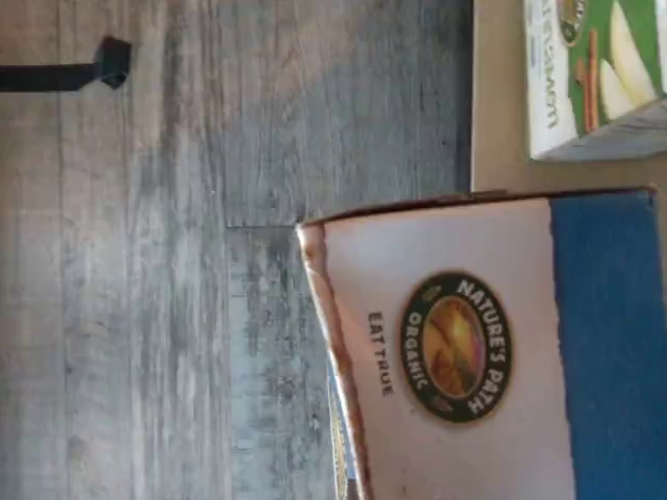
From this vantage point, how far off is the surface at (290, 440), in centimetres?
The surface at (290, 440) sits about 43.9 centimetres away.
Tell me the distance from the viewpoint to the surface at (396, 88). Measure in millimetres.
Estimated at 435 millimetres.
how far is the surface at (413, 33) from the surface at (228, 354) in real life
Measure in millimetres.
Roughly 255 millimetres in a straight line.
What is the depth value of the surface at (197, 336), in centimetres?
Depth: 44.3 centimetres.
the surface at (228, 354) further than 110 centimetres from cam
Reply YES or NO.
NO
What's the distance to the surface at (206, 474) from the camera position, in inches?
The camera is 17.4 inches from the surface at (206, 474).
